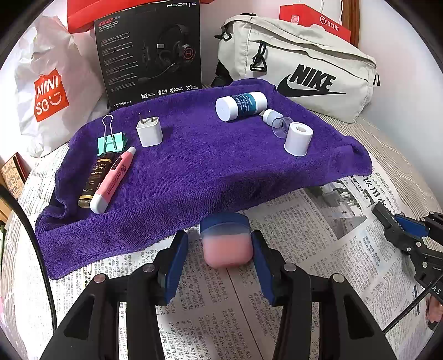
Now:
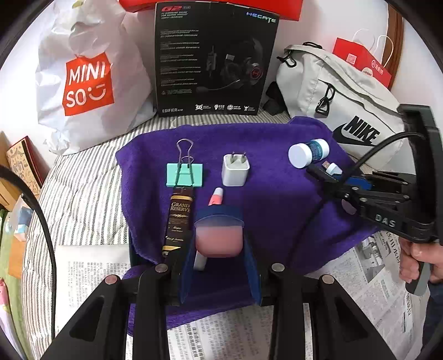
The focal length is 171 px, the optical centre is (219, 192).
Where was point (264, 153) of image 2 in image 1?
[193, 116]
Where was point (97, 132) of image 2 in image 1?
[62, 131]
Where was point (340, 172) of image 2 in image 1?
[279, 116]
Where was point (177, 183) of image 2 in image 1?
[104, 152]
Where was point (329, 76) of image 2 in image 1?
[261, 35]
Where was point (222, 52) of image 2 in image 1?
[153, 43]
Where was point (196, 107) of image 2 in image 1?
[142, 96]
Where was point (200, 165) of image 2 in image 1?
[120, 133]
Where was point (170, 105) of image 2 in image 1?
[119, 99]
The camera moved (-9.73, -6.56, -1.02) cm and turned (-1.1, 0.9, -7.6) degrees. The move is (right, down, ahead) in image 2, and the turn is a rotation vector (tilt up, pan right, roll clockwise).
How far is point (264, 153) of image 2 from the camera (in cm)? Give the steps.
Match in image 1: (193, 116)
Lens distortion: too large to triangulate
Depth ~ 24.8 cm
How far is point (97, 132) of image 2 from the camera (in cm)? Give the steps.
Match in image 1: (62, 131)
Lens distortion: too large to triangulate
Depth ~ 21.3 cm
